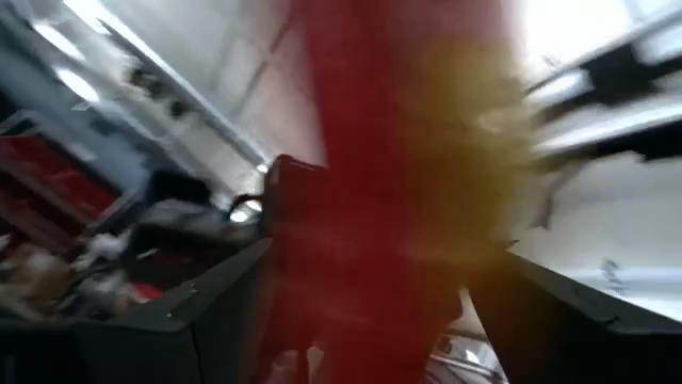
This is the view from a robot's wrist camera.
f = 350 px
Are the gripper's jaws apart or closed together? Apart
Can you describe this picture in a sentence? A blurry, tilted indoor view shows a large red and yellow shape between two dark gripper jaws, with bright lights and a cluttered area behind.
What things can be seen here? Dark gripper jaws, a red and yellow blur, ceiling lights, clutter
Quick one: depth of the point at pixel (405, 182)? Round it. Reply in plain English. The point at pixel (405, 182) lies at roughly 10 centimeters from the camera.
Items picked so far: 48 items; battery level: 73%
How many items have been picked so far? 48 items
